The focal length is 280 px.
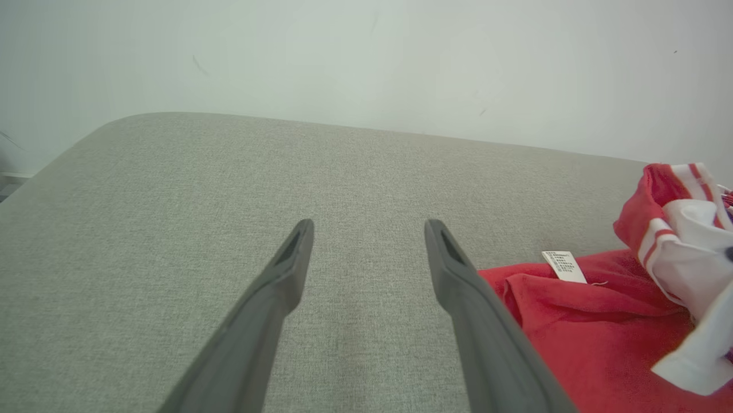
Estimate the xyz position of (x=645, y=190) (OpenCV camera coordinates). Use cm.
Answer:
(19.1, -0.5, 17.9)

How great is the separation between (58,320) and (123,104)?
529 mm

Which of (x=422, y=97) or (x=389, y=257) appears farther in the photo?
(x=422, y=97)

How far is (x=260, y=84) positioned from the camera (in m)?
0.524

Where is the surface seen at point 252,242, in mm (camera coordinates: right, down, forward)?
(-88, 35, 221)

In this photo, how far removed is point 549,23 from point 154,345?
701mm

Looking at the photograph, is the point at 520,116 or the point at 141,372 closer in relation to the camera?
the point at 141,372

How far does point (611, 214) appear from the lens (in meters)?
0.324

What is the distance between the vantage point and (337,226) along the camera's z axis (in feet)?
0.800

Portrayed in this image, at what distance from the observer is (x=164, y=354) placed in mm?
159

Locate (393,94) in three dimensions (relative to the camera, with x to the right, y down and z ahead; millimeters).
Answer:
(60, -208, 555)

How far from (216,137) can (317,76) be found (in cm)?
25.8

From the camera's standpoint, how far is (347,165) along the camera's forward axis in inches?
12.57

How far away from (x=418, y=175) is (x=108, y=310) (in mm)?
289

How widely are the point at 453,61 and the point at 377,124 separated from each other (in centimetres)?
18.9

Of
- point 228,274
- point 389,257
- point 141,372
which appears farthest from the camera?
point 389,257

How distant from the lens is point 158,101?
532mm

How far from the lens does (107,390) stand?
0.469 feet

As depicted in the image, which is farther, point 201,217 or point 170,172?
point 170,172

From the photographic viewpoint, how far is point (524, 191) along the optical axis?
0.328 metres

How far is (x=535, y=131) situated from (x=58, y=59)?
96.7cm

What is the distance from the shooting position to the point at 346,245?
0.230m

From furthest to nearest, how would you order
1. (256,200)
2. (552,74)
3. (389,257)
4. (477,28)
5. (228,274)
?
1. (552,74)
2. (477,28)
3. (256,200)
4. (389,257)
5. (228,274)
